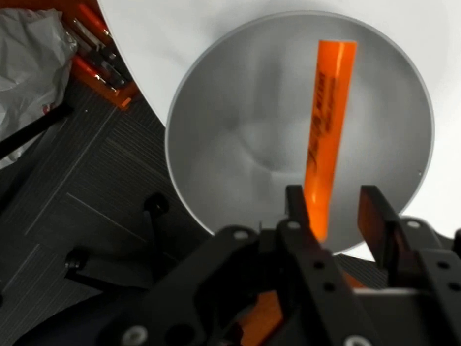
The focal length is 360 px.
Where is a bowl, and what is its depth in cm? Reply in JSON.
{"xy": [247, 114], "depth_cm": 28.4}
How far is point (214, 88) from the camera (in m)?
0.254
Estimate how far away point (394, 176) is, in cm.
26.1
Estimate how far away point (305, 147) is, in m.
0.295
